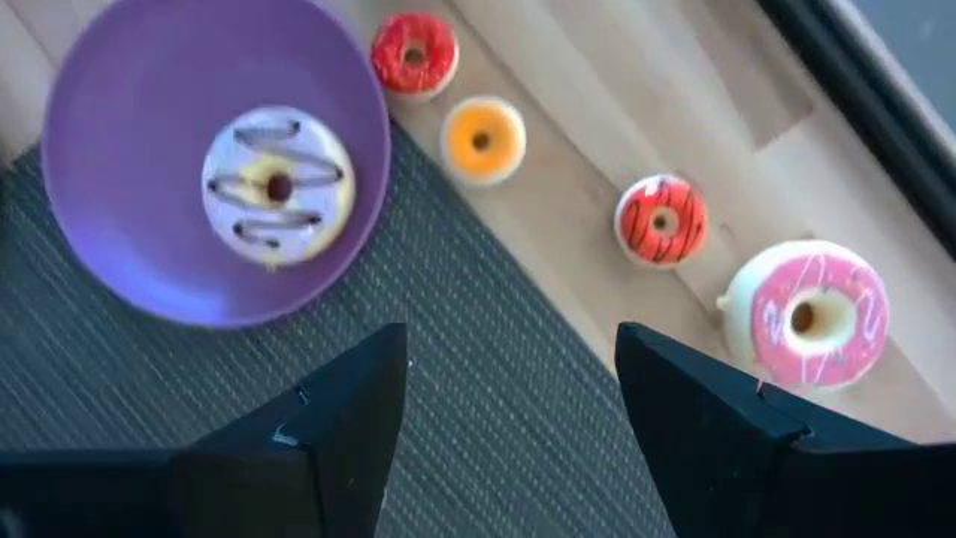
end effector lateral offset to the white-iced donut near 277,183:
12.0 centimetres to the left.
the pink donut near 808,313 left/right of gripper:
Right.
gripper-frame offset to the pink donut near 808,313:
17.5 centimetres to the right / 6.2 centimetres down / 14.8 centimetres forward.
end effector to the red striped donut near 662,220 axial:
16.7 centimetres.
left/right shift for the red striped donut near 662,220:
9.3 centimetres to the right.
